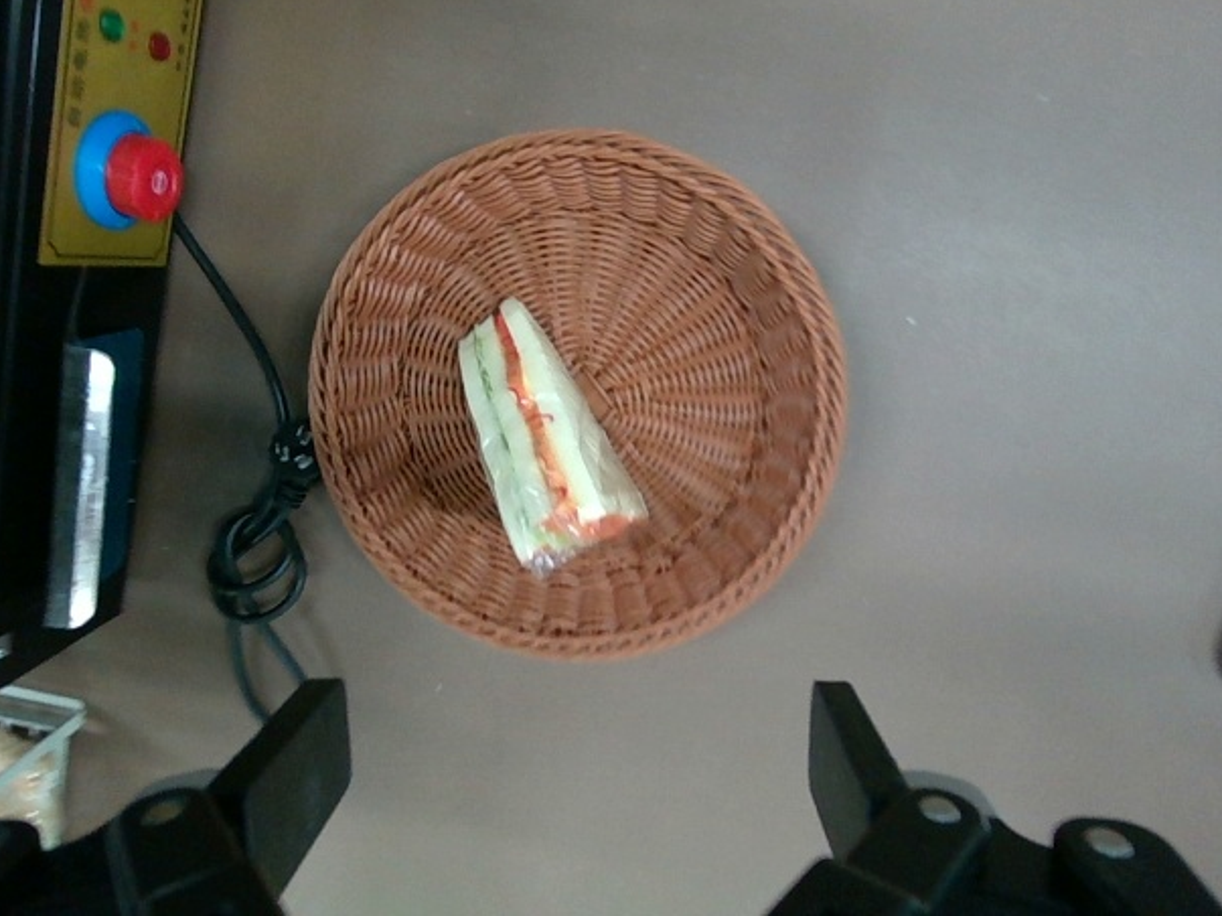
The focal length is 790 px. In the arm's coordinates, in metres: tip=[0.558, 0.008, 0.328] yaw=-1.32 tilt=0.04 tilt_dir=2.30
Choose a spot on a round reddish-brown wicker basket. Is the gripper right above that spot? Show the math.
Round reddish-brown wicker basket: at (781, 288)
Spot straight below the gripper: (636, 434)
Gap right in the picture ≈ 0.078 m
Gap up in the picture ≈ 0.084 m
Picture right, in the arm's axes = (cos(yaw), sin(yaw)) = (cos(-1.32), sin(-1.32)) = (0.248, -0.969)
Picture up, in the arm's axes = (-sin(yaw), cos(yaw)) = (0.969, 0.248)
Move = gap right × picture right + gap up × picture up = 0.078 × (0.248, -0.969) + 0.084 × (0.969, 0.248) = (0.101, -0.055) m
Goal = tip + move = (0.558, 0.008) + (0.101, -0.055) = (0.659, -0.047) m
Distance to move = √(0.101² + (-0.055)²) = 0.115 m
Lined up (within 0.02 m)? 0.115 ≥ 0.02, so no
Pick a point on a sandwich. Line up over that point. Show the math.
Sandwich: at (542, 448)
Spot straight below the gripper: (636, 434)
Gap right in the picture ≈ -0.043 m
Gap up in the picture ≈ 0.008 m
Picture right, in the arm's axes = (cos(yaw), sin(yaw)) = (cos(-1.32), sin(-1.32)) = (0.248, -0.969)
Picture up, in the arm's axes = (-sin(yaw), cos(yaw)) = (0.969, 0.248)
Move = gap right × picture right + gap up × picture up = -0.043 × (0.248, -0.969) + 0.008 × (0.969, 0.248) = (-0.003, 0.044) m
Goal = tip + move = (0.558, 0.008) + (-0.003, 0.044) = (0.555, 0.052) m
Distance to move = √((-0.003)² + 0.044²) = 0.044 m
Lined up before moving (within 0.02 m)? 0.044 ≥ 0.02, so no
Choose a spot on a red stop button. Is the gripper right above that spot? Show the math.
Red stop button: at (146, 179)
Spot straight below the gripper: (636, 434)
Gap right in the picture ≈ -0.235 m
Gap up in the picture ≈ 0.140 m
Picture right, in the arm's axes = (cos(yaw), sin(yaw)) = (cos(-1.32), sin(-1.32)) = (0.248, -0.969)
Picture up, in the arm's axes = (-sin(yaw), cos(yaw)) = (0.969, 0.248)
Move = gap right × picture right + gap up × picture up = -0.235 × (0.248, -0.969) + 0.140 × (0.969, 0.248) = (0.077, 0.262) m
Goal = tip + move = (0.558, 0.008) + (0.077, 0.262) = (0.635, 0.270) m
Distance to move = √(0.077² + 0.262²) = 0.273 m
Lined up (within 0.02 m)? 0.273 ≥ 0.02, so no
